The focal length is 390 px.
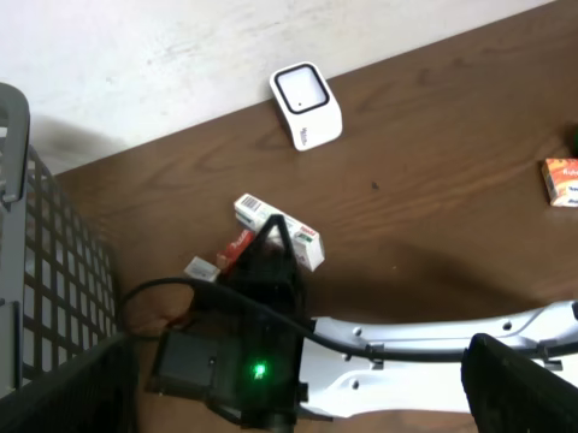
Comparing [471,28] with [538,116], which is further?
[471,28]

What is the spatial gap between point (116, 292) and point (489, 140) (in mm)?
623

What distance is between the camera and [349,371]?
0.833ft

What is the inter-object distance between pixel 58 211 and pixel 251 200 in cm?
21.1

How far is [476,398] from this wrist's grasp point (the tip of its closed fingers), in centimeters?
4.3

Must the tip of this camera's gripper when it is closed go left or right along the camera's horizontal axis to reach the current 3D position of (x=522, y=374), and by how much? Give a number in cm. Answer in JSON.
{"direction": "right", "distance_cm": 4.2}

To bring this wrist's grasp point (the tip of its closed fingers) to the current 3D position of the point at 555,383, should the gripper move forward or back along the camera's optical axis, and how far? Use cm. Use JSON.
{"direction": "back", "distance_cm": 2.8}

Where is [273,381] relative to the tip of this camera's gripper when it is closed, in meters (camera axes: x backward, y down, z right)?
(-0.185, 0.085, -0.012)

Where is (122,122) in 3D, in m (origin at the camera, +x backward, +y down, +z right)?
(-0.671, -0.161, -0.285)

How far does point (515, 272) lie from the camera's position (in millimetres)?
511

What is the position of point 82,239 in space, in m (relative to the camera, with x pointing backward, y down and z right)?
(-0.458, 0.027, -0.240)

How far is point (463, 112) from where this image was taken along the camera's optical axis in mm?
676

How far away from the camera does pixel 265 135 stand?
0.694m

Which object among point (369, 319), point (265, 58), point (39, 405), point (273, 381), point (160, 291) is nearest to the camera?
point (39, 405)

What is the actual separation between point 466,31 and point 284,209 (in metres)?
0.560

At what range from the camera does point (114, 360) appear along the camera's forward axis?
89mm

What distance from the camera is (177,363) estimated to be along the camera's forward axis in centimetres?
32.5

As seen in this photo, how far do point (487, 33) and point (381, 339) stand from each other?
780 mm

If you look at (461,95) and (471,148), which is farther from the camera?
(461,95)

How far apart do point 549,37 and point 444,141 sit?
14.39 inches

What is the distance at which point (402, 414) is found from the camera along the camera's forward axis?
0.436 meters

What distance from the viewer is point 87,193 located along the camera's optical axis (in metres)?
0.666

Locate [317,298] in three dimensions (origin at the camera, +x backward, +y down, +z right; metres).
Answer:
(-0.521, 0.110, 0.038)

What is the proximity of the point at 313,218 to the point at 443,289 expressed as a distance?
20.7 centimetres

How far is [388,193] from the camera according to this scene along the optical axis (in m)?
0.601

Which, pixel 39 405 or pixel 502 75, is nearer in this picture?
pixel 39 405

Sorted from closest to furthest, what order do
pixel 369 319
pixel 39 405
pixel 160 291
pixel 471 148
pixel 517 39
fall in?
1. pixel 39 405
2. pixel 369 319
3. pixel 160 291
4. pixel 471 148
5. pixel 517 39
